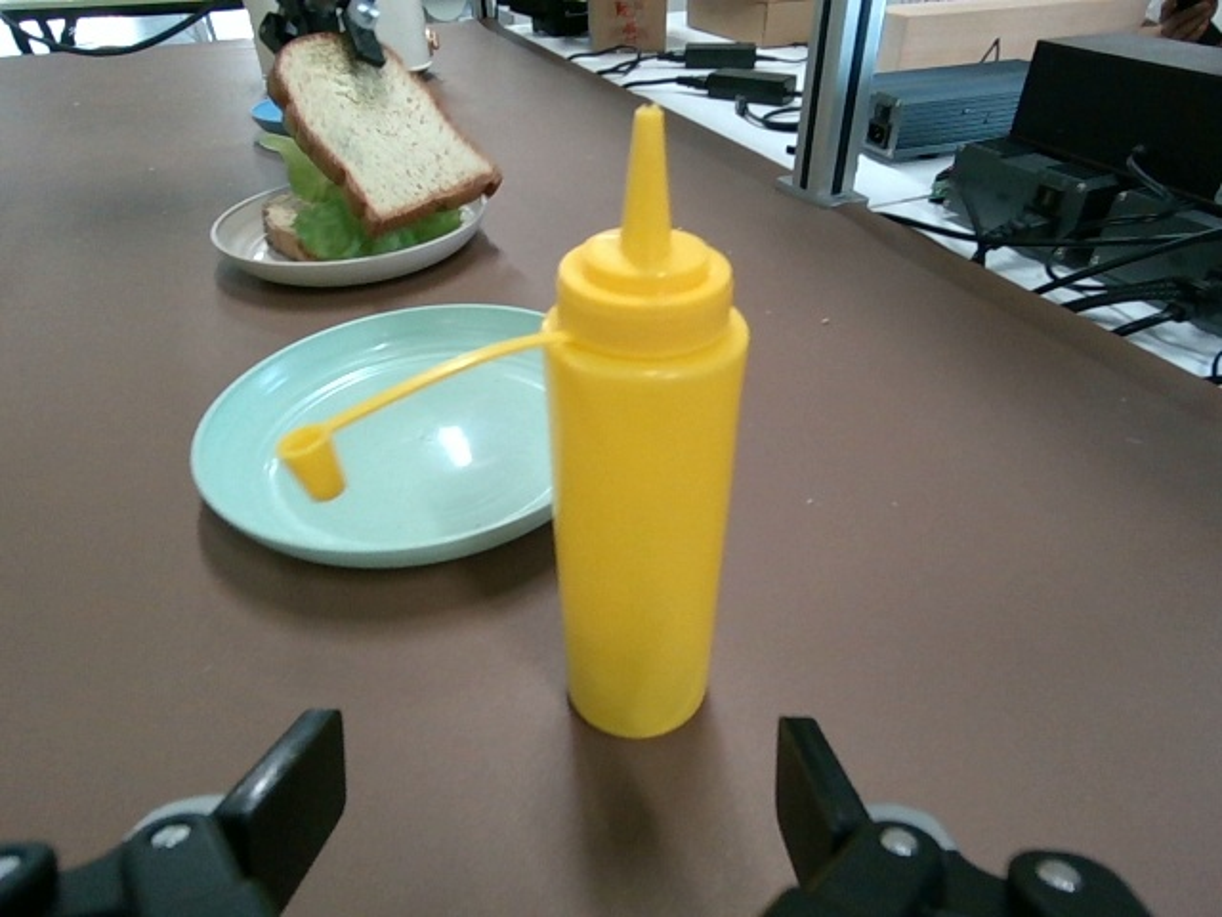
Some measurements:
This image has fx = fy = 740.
The top bread slice sits 19.5 inches from the camera.
End to end, the top bread slice spans about 5.7 inches.
Of the green lettuce leaf and the yellow squeeze bottle, the lower depth value goes to the yellow squeeze bottle.
The camera sees the mint-green plate at a depth of 13.0 inches.
